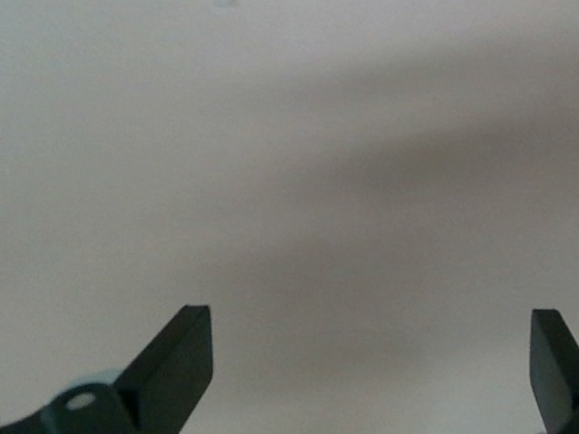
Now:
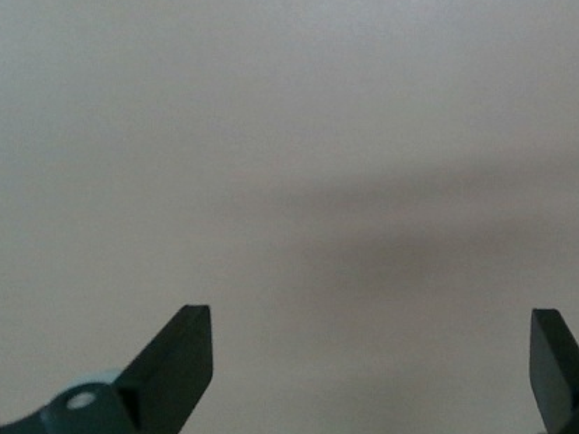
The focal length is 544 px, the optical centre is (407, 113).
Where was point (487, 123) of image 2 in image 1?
[385, 168]
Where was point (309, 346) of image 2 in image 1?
[225, 400]
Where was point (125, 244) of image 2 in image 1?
[10, 321]
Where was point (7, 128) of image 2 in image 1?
out of view
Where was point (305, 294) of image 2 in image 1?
[213, 352]
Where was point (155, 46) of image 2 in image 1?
[4, 113]
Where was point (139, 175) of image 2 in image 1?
[12, 251]
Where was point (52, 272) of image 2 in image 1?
out of view
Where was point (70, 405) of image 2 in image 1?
on the gripper
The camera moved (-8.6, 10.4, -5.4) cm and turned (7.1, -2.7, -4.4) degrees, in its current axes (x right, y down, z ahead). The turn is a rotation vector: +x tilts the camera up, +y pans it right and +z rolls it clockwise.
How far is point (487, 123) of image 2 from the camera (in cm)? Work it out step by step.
In image 1: (385, 168)
Lens distortion: small
With the camera's turn undone = (385, 168) rotated by (-7.1, 2.7, 4.4) degrees = (404, 236)
Parallax in y = 236 - 123 = 113 px
Pixels from centre = 236 - 113 = 123 px
Depth = (focal length * move down - pixels from centre * move ahead) / parallax = (544 * 10.4 - 123 * (-5.4)) / 113 = (5657.6 - (-664.2)) / 113 = 6321.8 / 113 = 55.9 cm
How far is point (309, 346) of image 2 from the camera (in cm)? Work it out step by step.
In image 1: (225, 400)
Lens distortion: small
With the camera's turn undone = (225, 400) rotated by (-7.1, 2.7, 4.4) degrees = (215, 472)
Parallax in y = 472 - 346 = 126 px
Pixels from centre = 472 - 113 = 359 px
Depth = (focal length * move down - pixels from centre * move ahead) / parallax = (544 * 10.4 - 359 * (-5.4)) / 126 = (5657.6 - (-1938.6)) / 126 = 7596.2 / 126 = 60.3 cm
